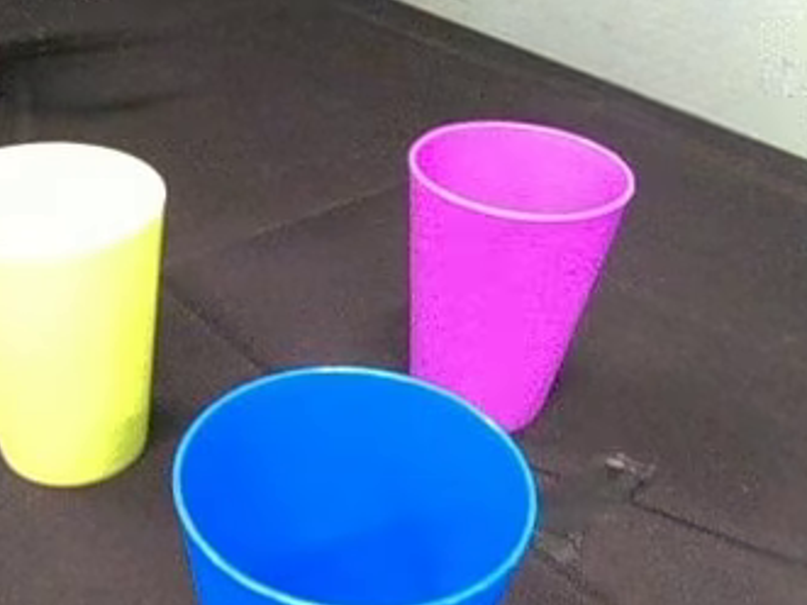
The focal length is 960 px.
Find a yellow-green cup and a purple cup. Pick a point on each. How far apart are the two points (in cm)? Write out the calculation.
Yellow-green cup: at (49, 367), depth ~ 24.5 cm
Purple cup: at (488, 335), depth ~ 27.9 cm
Gap in the image plane ~ 11.9 cm
Depth gap = 27.9 - 24.5 = 3.4 cm
Straight-line distance = sqrt(gap in the image plane**2 + depth gap**2) = sqrt(11.9**2 + 3.4**2) = 12.4 cm
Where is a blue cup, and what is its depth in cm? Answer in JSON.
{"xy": [357, 508], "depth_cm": 21.3}
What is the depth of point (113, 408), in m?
0.266
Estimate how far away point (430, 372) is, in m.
0.302
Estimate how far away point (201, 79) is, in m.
0.539
